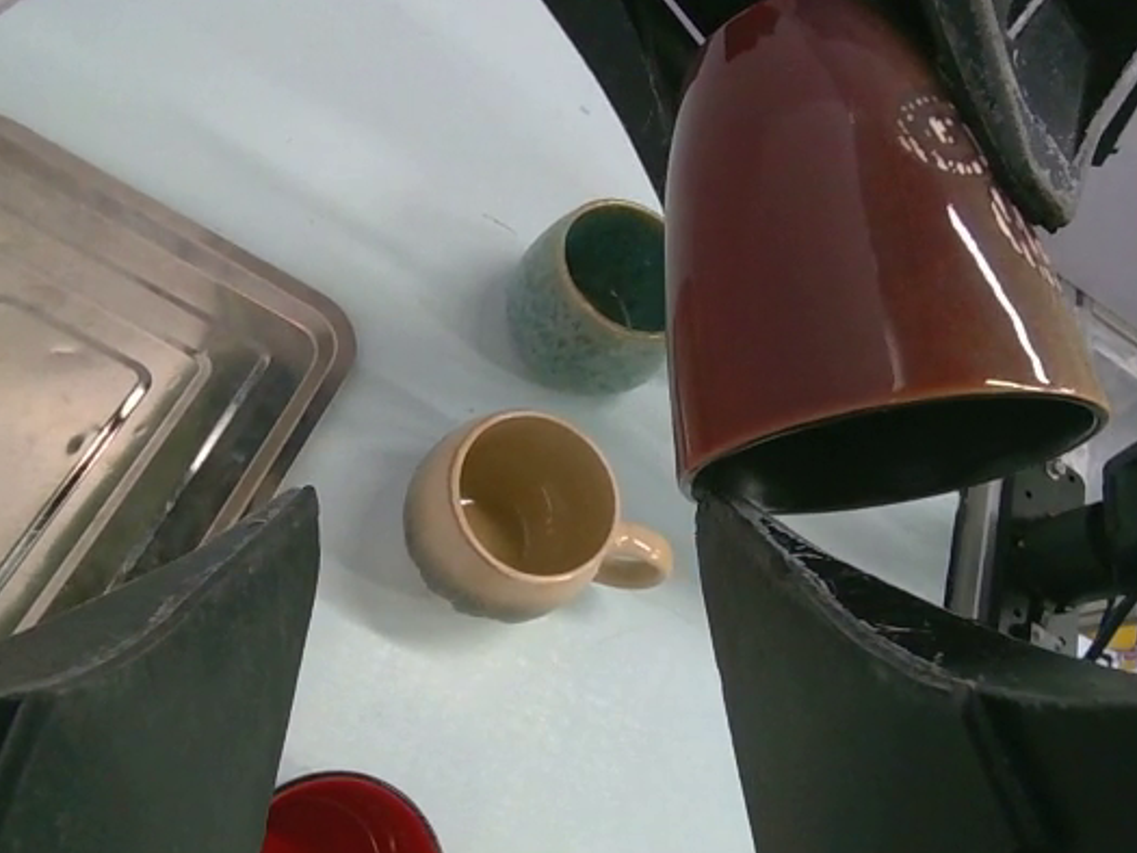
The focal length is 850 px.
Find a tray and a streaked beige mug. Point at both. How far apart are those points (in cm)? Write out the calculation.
Tray: pixel (70, 384), depth ~ 42.2 cm
Streaked beige mug: pixel (514, 507), depth ~ 46.2 cm
Offset across the image ~ 23.2 cm
Depth offset = 46.2 - 42.2 = 4.0 cm
Total distance = sqrt(offset across the image**2 + depth offset**2) = sqrt(23.2**2 + 4.0**2) = 23.5 cm
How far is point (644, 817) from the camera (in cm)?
44.1
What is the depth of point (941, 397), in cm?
11.7
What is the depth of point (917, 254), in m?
0.126
